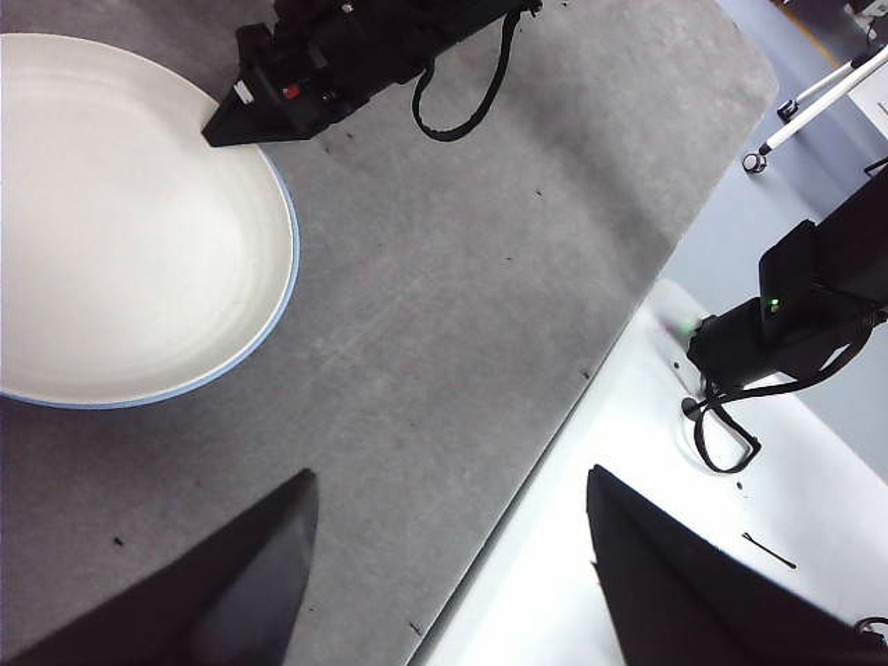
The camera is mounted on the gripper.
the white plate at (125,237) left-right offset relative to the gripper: left 17.0 centimeters
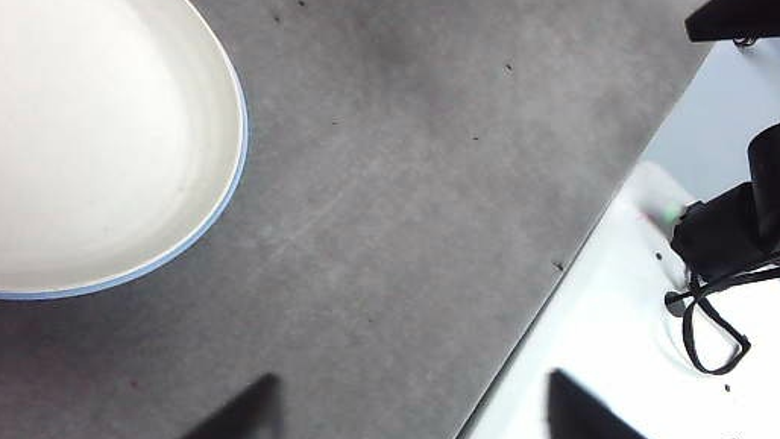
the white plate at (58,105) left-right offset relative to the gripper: left 16.1 centimeters
